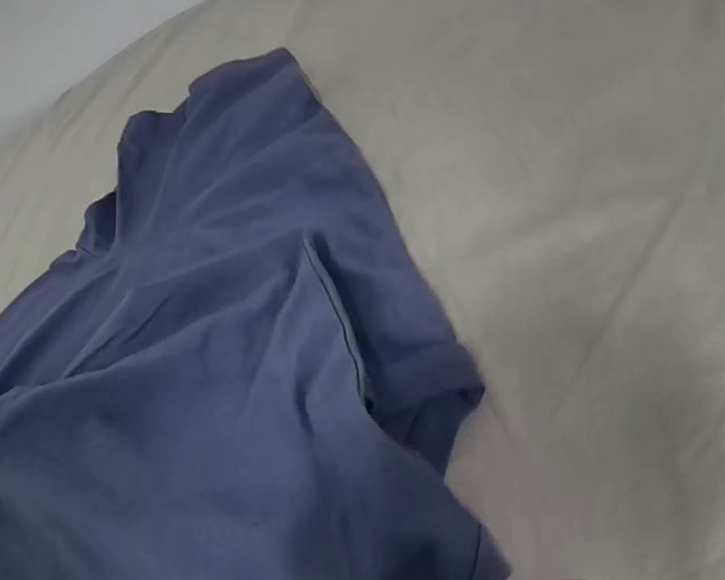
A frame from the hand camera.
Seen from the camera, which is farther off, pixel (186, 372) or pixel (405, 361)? pixel (186, 372)
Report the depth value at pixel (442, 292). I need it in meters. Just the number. 0.183
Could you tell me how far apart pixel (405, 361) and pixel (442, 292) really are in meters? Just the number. 0.037
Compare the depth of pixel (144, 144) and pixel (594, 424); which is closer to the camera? pixel (594, 424)
